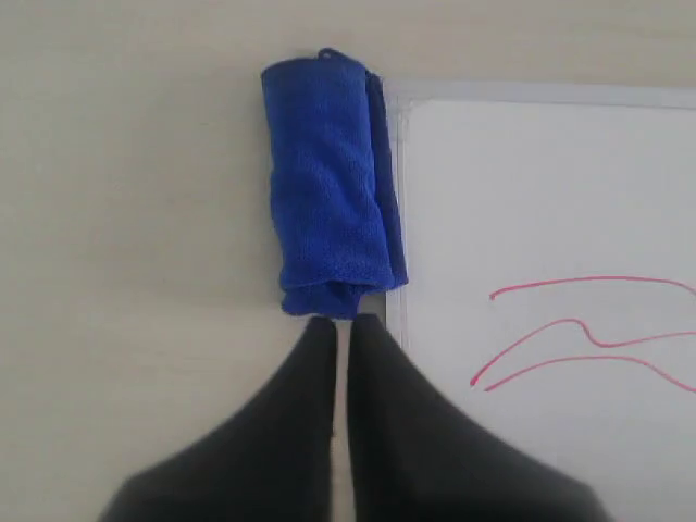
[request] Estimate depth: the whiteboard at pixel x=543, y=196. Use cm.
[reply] 35.9 cm from the camera.
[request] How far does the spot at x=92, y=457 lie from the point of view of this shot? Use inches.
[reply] The camera is 12.1 in from the spot at x=92, y=457.
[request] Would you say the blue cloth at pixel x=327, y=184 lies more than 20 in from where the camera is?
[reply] nope
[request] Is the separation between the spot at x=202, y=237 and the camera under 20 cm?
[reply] nope
